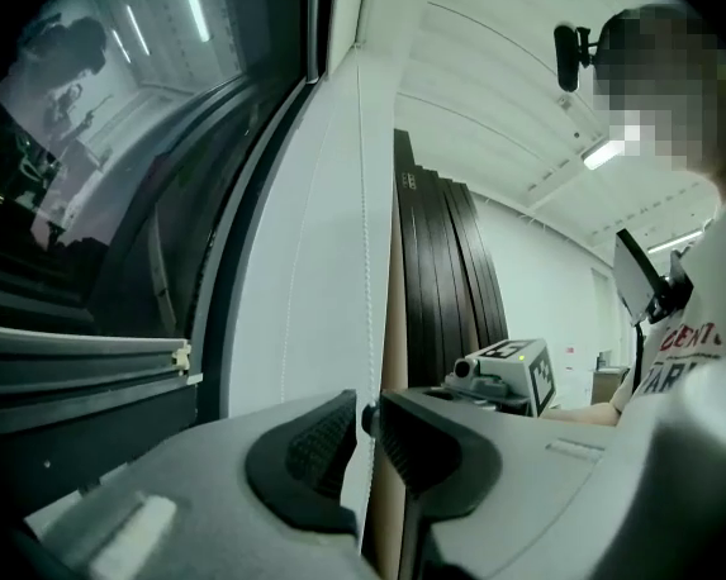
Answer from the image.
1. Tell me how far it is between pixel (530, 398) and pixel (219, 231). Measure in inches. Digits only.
16.2
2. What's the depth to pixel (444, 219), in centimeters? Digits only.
58.9
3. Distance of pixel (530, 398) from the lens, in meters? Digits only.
0.113
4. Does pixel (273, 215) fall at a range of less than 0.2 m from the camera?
no
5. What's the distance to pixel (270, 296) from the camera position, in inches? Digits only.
11.4
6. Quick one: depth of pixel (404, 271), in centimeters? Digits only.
40.0
